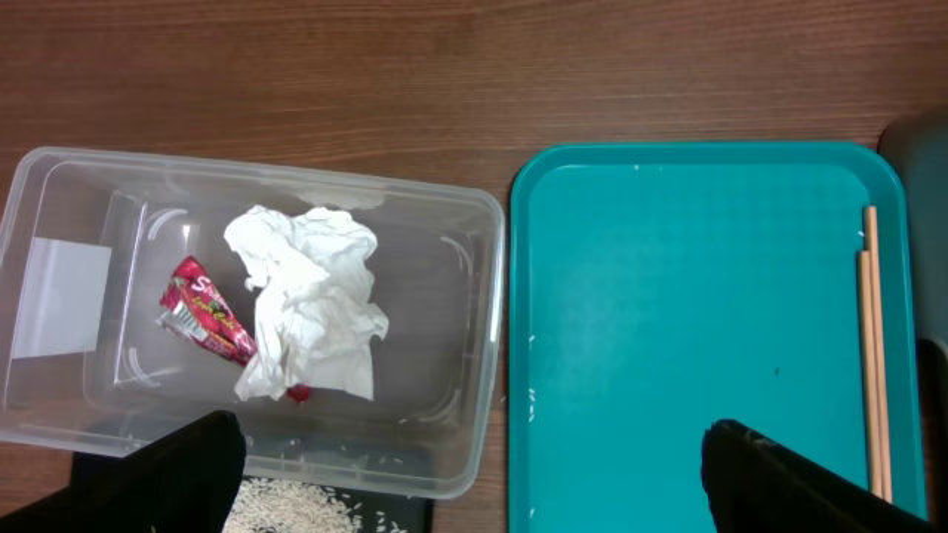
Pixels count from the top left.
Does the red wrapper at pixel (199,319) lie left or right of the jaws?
left

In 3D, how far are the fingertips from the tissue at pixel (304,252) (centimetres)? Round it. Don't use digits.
twenty-nine centimetres

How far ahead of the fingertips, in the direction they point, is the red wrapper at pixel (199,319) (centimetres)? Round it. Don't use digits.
twenty-three centimetres

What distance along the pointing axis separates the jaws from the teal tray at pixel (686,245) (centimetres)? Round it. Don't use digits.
twenty-eight centimetres

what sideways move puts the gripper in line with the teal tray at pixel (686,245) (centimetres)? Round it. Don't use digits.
seventeen centimetres right

